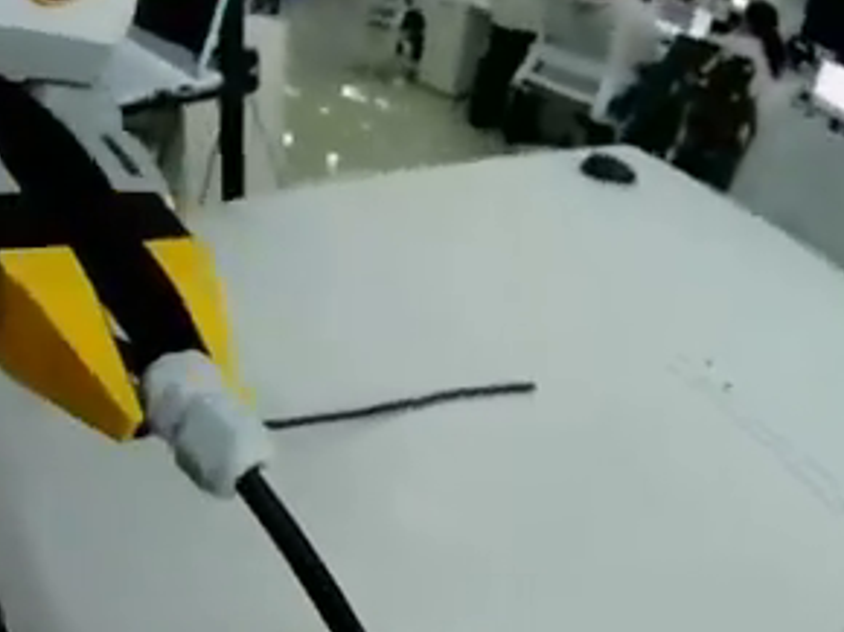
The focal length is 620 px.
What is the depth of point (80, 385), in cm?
11.8
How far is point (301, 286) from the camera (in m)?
0.559
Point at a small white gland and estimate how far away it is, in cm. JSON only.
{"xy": [196, 426], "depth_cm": 12.0}
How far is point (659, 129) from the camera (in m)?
2.362
